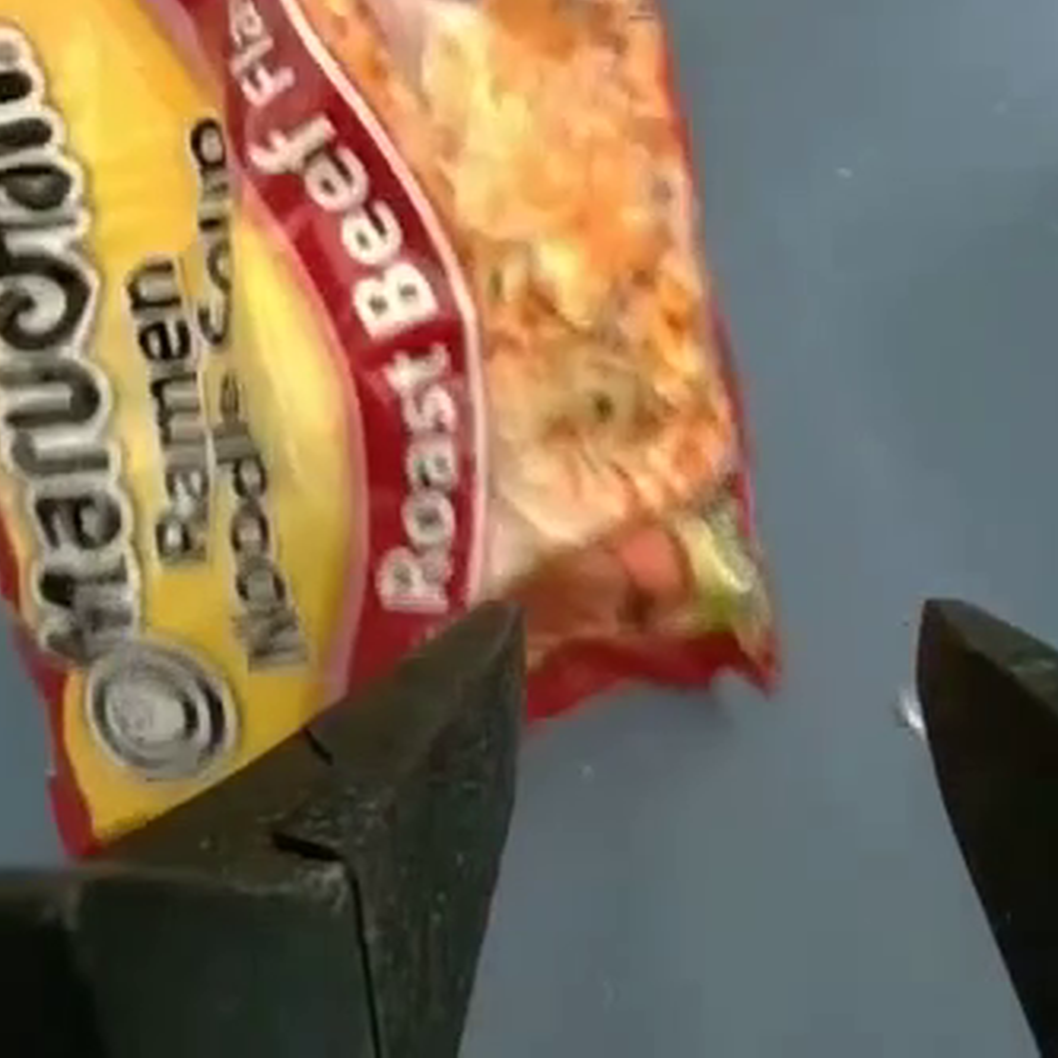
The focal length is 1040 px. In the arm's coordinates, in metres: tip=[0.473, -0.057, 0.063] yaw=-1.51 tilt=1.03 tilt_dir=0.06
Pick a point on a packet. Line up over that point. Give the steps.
Packet: pixel (227, 452)
Where the gripper would land: (714, 855)
Error right in the picture ≈ -0.056 m
Error up in the picture ≈ 0.019 m
Picture right, in the arm's axes = (cos(yaw), sin(yaw)) = (cos(-1.51), sin(-1.51)) = (0.061, -0.998)
Picture up, in the arm's axes = (-sin(yaw), cos(yaw)) = (0.998, 0.061)
Move = error right × picture right + error up × picture up = -0.056 × (0.061, -0.998) + 0.019 × (0.998, 0.061) = (0.016, 0.057) m
Goal = tip + move = (0.473, -0.057) + (0.016, 0.057) = (0.489, 0.000) m
Length of the move = √(0.016² + 0.057²) = 0.059 m
Already lined up (within 0.02 m)? 0.059 ≥ 0.02, so no
